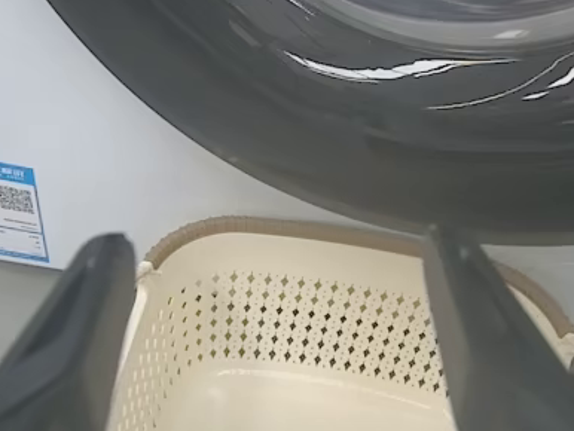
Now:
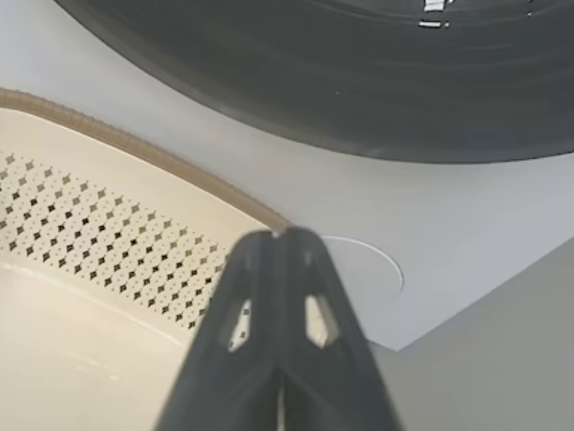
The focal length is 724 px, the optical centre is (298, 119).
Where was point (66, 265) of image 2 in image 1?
[306, 359]
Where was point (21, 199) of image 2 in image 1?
[253, 310]
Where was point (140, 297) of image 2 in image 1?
[380, 372]
